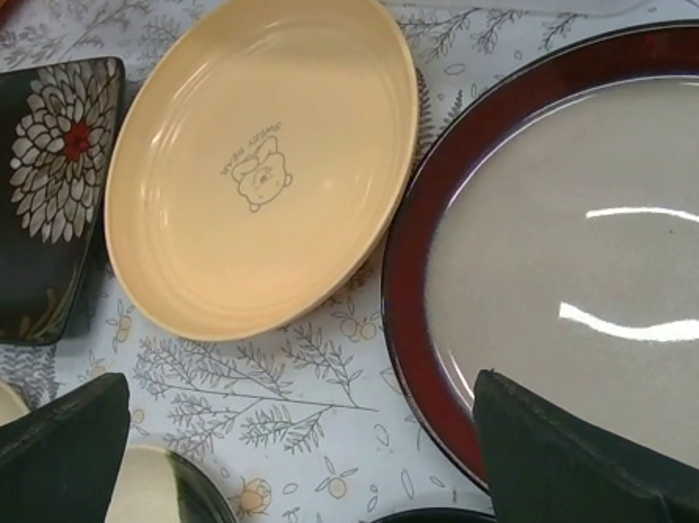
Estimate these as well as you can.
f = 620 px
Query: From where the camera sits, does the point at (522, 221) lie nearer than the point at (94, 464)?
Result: No.
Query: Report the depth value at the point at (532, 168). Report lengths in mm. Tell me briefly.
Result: Estimated at 279 mm.
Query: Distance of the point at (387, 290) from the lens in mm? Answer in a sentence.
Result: That's 274 mm.
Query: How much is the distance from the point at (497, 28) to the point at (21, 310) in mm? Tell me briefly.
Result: 328 mm or so.
